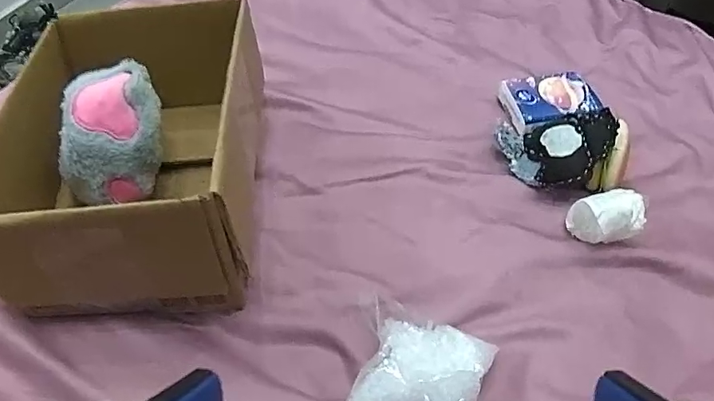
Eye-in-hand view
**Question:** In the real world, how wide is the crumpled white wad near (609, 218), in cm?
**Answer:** around 3.3 centimetres

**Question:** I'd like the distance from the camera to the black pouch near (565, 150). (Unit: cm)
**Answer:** around 38.9 centimetres

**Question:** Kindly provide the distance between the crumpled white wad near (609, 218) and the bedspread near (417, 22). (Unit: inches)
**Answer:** around 11.7 inches

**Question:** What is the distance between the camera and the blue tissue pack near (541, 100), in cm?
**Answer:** around 45.3 centimetres

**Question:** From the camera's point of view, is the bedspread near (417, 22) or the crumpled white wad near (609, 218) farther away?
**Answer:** the bedspread

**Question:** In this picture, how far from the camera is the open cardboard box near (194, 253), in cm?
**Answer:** around 28.4 centimetres

